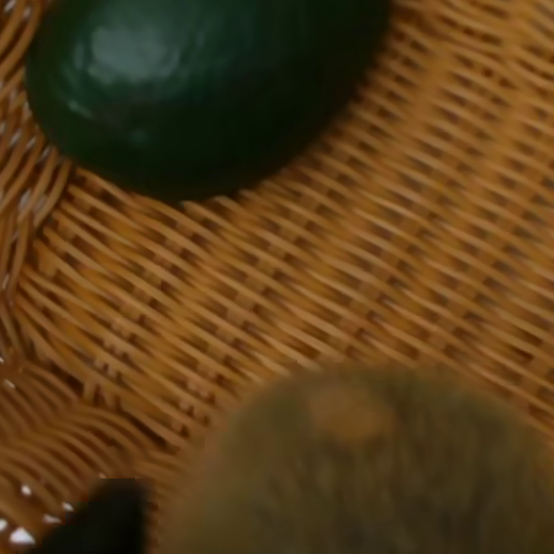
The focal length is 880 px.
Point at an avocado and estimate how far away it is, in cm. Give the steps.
Pixel: (205, 55)
Opposite edges: (26, 73), (366, 73)
Span in pixels = 366 − 26 = 340 px
Real span ≈ 7.5 cm
Depth = focal length × real span ÷ span in pixels = 880 × 7.5 ÷ 340 = 19.4 cm
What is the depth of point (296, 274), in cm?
21.3
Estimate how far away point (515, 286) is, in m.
0.208
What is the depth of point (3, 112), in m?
0.200
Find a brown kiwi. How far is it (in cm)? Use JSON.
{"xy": [374, 518], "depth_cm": 10.4}
